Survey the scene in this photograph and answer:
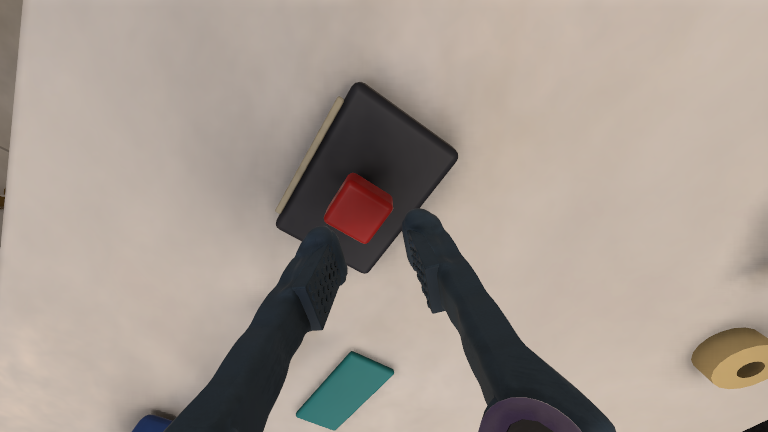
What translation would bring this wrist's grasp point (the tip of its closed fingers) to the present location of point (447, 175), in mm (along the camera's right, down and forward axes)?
(56, -47, 92)

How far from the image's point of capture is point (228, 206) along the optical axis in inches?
9.40

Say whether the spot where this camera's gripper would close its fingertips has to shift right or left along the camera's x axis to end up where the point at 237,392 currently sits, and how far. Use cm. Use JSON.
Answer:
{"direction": "left", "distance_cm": 3.1}

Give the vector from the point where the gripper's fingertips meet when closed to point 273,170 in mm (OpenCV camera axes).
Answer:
(-83, -50, 90)

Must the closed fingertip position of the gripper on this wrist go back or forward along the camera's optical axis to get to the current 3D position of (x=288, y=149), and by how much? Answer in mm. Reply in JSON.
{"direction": "forward", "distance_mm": 83}

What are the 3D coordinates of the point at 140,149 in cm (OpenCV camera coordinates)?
(-18.8, -5.1, 21.8)

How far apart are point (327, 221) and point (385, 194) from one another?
0.042 meters

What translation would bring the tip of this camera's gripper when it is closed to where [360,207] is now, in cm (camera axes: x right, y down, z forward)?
(-1.0, -1.9, 4.2)

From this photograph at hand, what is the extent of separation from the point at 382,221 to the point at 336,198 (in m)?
0.033

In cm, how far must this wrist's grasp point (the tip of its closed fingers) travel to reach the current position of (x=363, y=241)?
5.4

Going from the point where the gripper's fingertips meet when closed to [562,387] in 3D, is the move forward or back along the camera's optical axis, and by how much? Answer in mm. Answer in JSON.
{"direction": "back", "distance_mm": 80}

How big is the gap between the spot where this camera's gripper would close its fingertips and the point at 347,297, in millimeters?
165

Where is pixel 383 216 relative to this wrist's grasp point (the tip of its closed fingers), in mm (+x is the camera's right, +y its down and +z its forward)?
(5, -14, 45)

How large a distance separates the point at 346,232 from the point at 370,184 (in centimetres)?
3.5

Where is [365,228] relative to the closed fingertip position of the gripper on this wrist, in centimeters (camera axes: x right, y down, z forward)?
(-0.7, -0.6, 4.9)

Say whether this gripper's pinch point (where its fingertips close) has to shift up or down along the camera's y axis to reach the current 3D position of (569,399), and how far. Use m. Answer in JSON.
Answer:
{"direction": "down", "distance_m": 0.020}

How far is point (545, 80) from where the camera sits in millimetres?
197

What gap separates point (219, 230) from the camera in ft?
0.817

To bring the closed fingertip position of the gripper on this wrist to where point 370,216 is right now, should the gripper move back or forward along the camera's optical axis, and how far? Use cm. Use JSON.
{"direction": "forward", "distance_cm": 4.5}

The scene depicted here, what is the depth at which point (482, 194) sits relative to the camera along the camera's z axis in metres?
0.234
